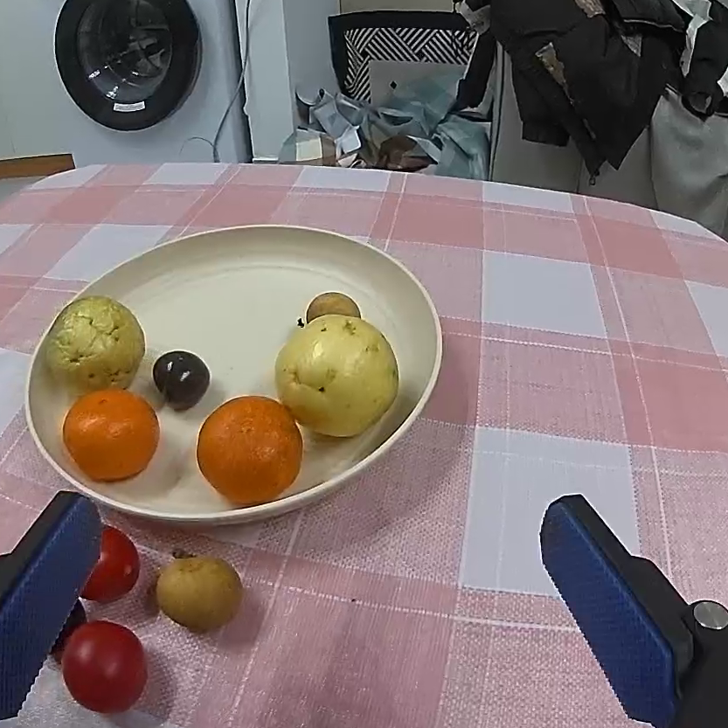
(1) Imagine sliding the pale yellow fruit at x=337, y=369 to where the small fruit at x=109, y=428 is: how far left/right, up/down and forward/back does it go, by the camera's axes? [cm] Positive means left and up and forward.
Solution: (+8.6, -2.3, +0.4)
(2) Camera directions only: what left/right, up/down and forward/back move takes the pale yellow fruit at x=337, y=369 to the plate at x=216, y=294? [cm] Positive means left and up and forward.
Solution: (+6.4, +3.8, +10.6)
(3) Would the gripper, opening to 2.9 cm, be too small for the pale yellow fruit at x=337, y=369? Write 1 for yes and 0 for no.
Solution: 1
